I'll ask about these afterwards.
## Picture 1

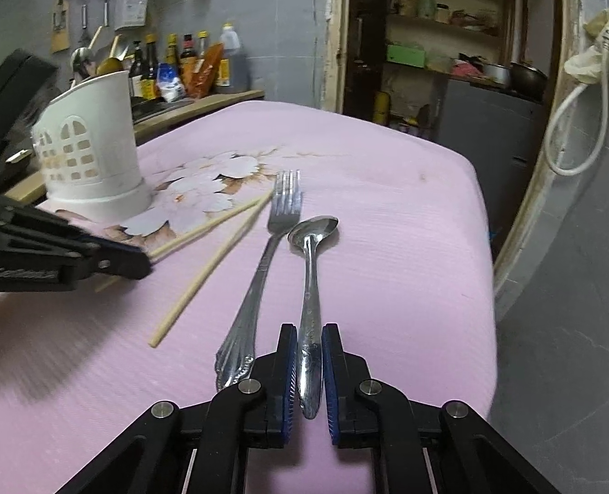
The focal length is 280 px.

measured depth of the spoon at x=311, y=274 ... 161 mm
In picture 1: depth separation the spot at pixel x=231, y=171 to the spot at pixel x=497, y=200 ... 762 mm
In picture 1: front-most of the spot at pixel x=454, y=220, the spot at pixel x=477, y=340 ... The spot at pixel x=477, y=340
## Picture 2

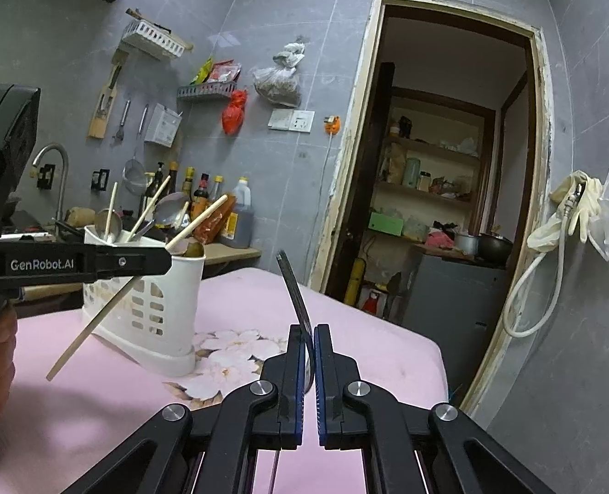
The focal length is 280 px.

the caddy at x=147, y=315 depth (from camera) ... 247 mm
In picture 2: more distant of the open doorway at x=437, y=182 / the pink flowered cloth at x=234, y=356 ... The open doorway
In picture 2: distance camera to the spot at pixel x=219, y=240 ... 995 mm
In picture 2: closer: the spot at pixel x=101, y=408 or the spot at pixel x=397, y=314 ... The spot at pixel x=101, y=408
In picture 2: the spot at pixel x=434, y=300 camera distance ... 1179 mm
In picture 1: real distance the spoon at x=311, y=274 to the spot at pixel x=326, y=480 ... 109 mm
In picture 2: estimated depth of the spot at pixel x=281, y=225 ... 1021 mm
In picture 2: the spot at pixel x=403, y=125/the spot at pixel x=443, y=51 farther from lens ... The spot at pixel x=403, y=125
